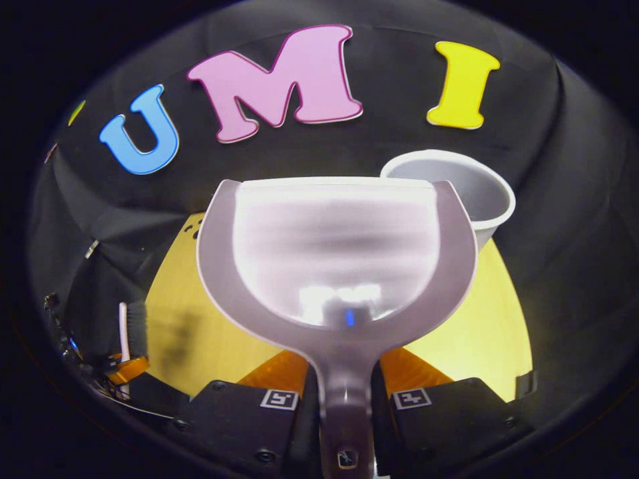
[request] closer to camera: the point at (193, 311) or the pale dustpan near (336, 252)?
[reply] the pale dustpan near (336, 252)
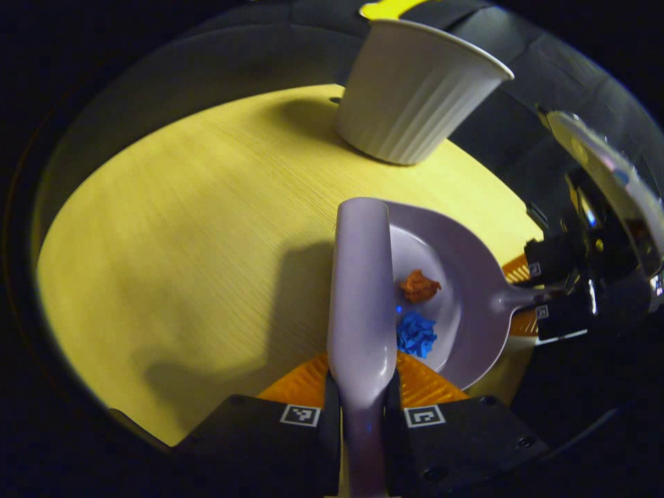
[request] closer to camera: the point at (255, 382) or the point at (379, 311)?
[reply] the point at (379, 311)
